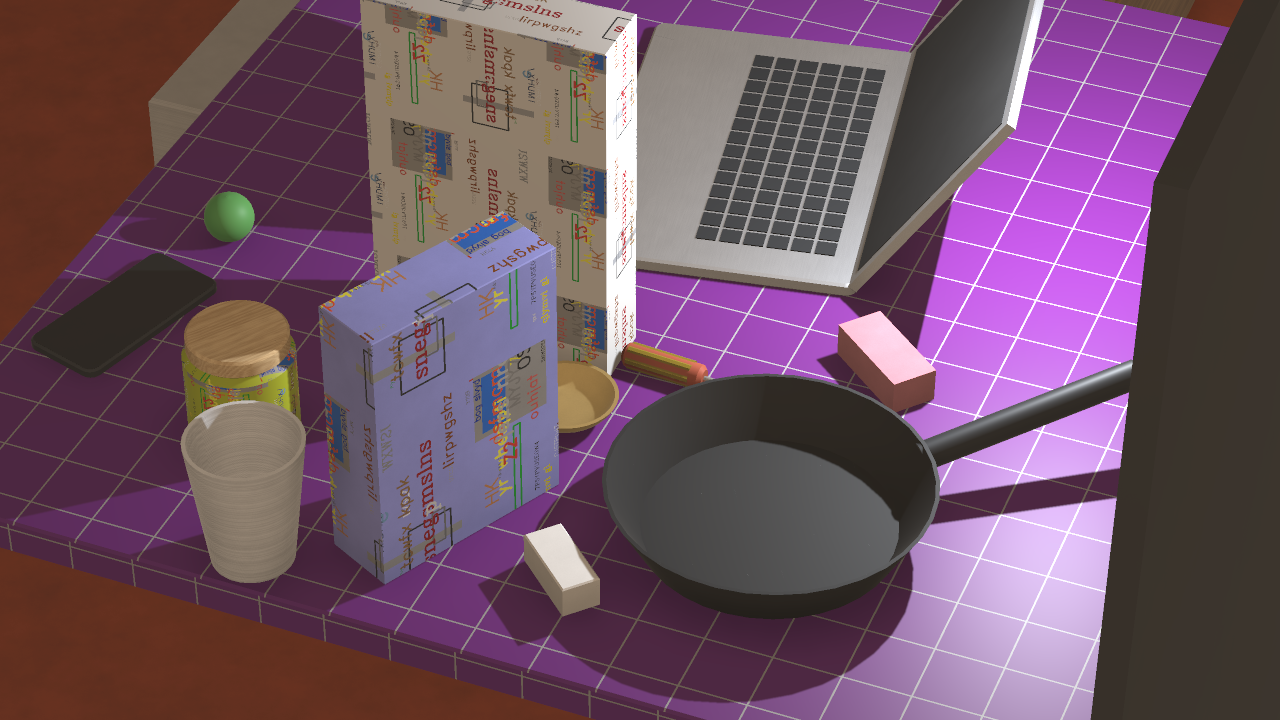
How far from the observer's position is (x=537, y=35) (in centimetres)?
249.1

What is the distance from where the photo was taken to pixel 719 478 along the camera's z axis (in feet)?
8.42

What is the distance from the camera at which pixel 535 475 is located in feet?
8.34

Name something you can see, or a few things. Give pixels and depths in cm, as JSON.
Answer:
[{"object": "jar", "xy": [239, 358], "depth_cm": 252.8}, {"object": "cup", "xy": [247, 486], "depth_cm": 241.0}]

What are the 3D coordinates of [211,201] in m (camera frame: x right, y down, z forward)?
(-0.337, -0.125, 2.776)

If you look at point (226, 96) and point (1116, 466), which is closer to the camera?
point (1116, 466)

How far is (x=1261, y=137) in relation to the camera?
85.57 inches

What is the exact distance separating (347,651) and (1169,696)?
1.30 meters

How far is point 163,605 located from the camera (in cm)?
358.0

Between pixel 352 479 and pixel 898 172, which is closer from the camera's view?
pixel 352 479

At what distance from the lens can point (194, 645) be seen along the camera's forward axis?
11.597 feet

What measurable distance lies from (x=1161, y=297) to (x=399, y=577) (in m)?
0.69

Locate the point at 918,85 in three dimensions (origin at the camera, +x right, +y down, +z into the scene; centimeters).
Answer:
(22.9, -22.6, 289.8)

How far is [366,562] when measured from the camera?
248.8cm

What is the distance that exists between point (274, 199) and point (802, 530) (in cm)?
57.5

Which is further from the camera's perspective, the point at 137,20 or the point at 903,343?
the point at 137,20

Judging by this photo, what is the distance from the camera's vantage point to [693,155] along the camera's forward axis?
286.6 cm

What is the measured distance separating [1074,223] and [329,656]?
1.05 m
